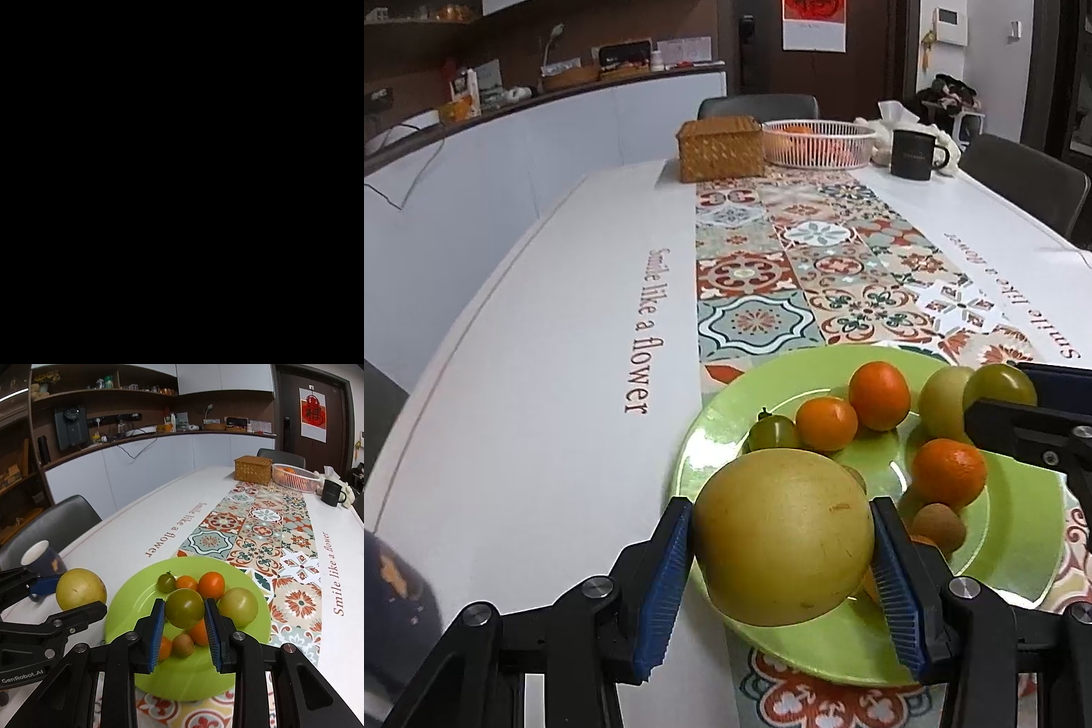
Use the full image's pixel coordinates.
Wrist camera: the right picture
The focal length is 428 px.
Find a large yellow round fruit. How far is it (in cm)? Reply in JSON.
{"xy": [782, 536], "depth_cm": 9.3}
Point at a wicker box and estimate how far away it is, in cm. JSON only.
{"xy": [720, 147], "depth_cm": 66.4}
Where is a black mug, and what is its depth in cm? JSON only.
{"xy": [913, 153], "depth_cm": 69.5}
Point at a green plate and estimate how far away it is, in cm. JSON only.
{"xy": [709, 440], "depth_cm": 23.8}
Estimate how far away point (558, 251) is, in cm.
50.2
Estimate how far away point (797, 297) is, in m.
0.387
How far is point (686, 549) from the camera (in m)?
0.106
